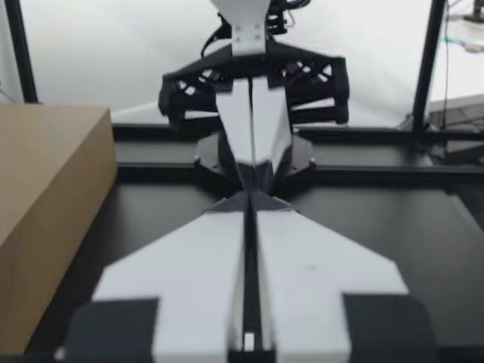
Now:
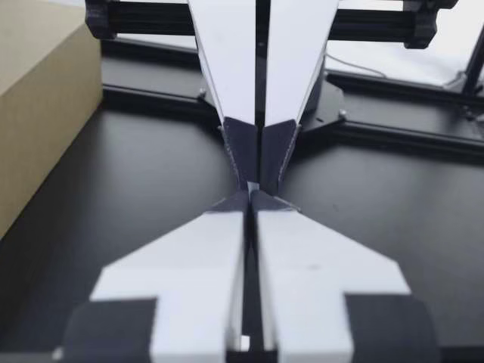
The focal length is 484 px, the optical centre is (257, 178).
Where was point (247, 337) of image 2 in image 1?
[251, 338]
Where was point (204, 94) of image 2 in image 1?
[199, 159]
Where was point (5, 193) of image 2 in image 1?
[57, 252]
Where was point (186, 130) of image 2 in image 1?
[187, 190]
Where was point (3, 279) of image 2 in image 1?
[63, 317]
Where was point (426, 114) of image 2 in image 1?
[385, 153]
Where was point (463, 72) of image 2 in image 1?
[411, 115]
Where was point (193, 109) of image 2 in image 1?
[191, 173]
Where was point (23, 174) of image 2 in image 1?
[67, 238]
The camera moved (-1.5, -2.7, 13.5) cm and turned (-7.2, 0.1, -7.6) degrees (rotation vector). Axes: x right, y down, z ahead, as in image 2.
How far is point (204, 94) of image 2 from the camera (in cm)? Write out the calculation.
Match in image 1: (199, 159)
Lens distortion: small
Without the rotation = (199, 159) rotated by (7.2, -0.1, 7.6) degrees = (204, 90)
Disparity in y = 90 - 94 = -4 px, too small to triangulate
Depth ≈ 64.1 cm
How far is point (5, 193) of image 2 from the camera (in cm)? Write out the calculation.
Match in image 1: (57, 252)
Lens distortion: small
Without the rotation = (57, 252) rotated by (7.2, -0.1, 7.6) degrees = (54, 164)
Disparity in x = 54 - 5 = 49 px
Pixels from centre = 54 - 257 = -203 px
Depth = (focal length × move right - pixels from centre × move ahead) / disparity = (484 × (-1.5) - (-203) × 13.5) / 49 = (-726 - (-2740.5)) / 49 = 2014.5 / 49 = 41.1 cm
